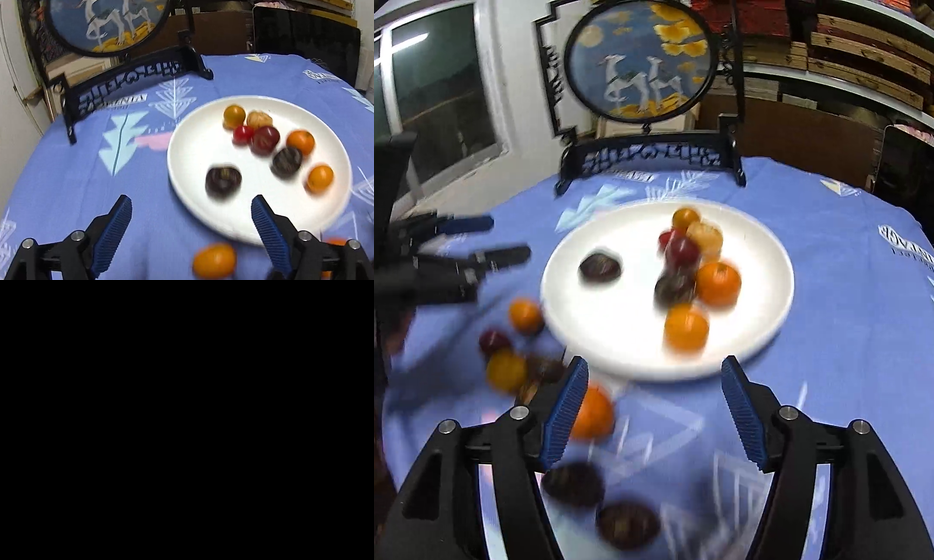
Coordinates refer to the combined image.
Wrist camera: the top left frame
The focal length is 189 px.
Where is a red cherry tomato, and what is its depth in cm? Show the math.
Location: (243, 134)
Endpoints: (242, 146), (243, 125)
Apparent size = √((243 − 242)² + (146 − 125)²) = 21 px
True size ≈ 2.9 cm
Depth = focal length × true size ÷ apparent size = 189 × 2.9 ÷ 21 = 26.1 cm
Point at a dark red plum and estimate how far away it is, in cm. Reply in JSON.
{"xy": [266, 139], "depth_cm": 23.3}
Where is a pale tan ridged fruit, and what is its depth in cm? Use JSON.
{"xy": [259, 119], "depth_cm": 26.1}
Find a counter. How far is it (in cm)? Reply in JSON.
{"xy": [71, 187], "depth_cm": 25.4}
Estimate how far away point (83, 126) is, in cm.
38.1
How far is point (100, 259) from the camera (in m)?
0.064
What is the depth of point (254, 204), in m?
0.108
